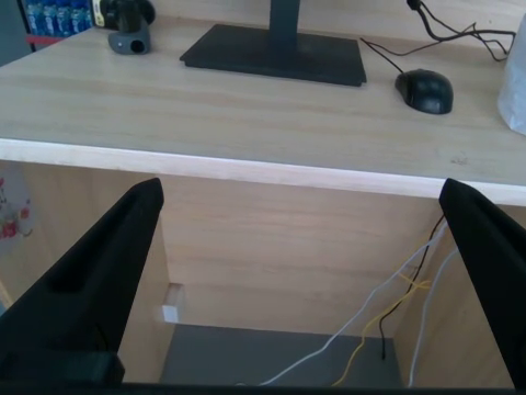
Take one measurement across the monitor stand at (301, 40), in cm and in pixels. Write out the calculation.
True size ~ 21.3 cm
Opposite edges: (211, 29), (359, 47)
Size in pixels = sqrt((359 - 211)**2 + (47 - 29)**2) = 149 px
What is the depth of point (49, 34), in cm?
157.2
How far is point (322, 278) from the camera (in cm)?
99.2
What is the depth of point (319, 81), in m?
0.417
